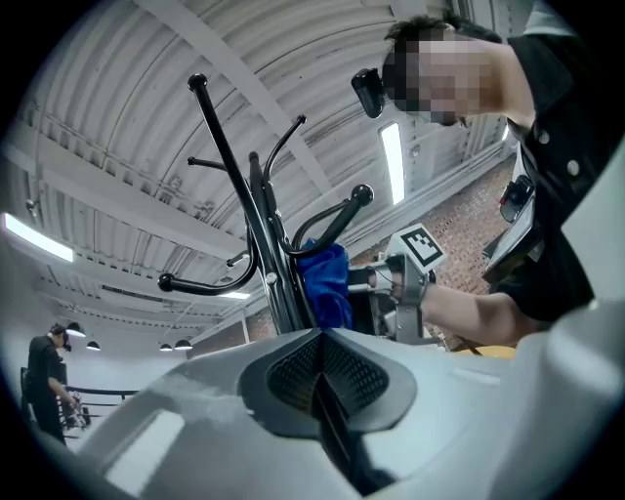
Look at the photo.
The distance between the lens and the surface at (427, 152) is six feet.
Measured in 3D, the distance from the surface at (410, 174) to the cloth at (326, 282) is ten feet.
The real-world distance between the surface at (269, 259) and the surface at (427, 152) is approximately nine feet.
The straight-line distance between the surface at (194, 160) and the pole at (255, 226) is one foot.
